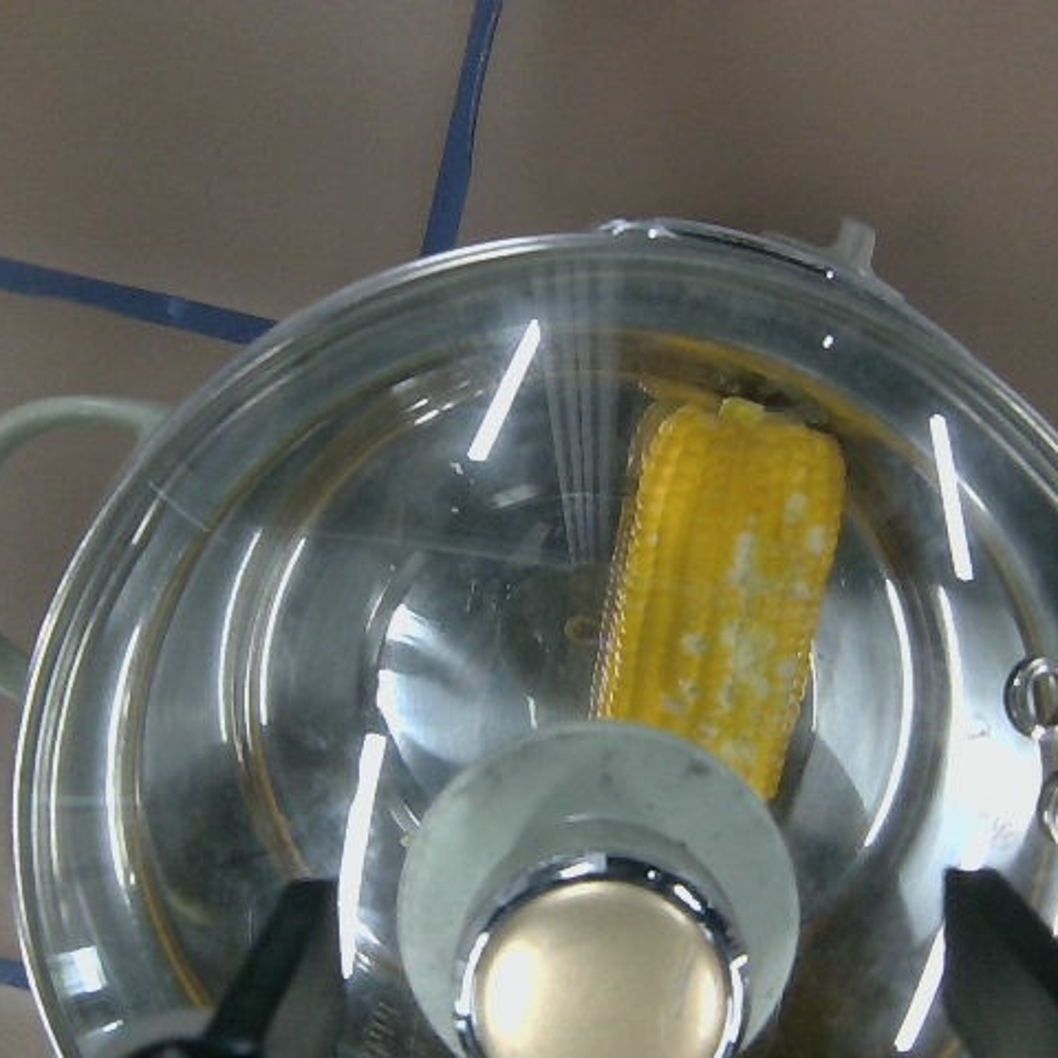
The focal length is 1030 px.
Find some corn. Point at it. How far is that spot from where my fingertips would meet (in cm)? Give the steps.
Where the fingertips would meet: at (635, 898), depth: about 16.0 cm
Corn: at (728, 534), depth: about 24.1 cm
Forward = object depth - fingertip depth = 24.1 - 16.0 = 8.1 cm
Right of the fingertips: about 2.8 cm
Down from the fingertips: about -5.6 cm
Straight-line distance = sqrt(forward^2 + right^2 + down^2) = sqrt(8.1^2 + 2.8^2 + (-5.6)^2) = 10.2 cm
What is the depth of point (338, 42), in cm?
32.1
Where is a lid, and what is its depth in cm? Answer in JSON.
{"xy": [351, 556], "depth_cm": 28.6}
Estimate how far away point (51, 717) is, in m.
0.210
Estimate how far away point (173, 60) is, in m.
0.322
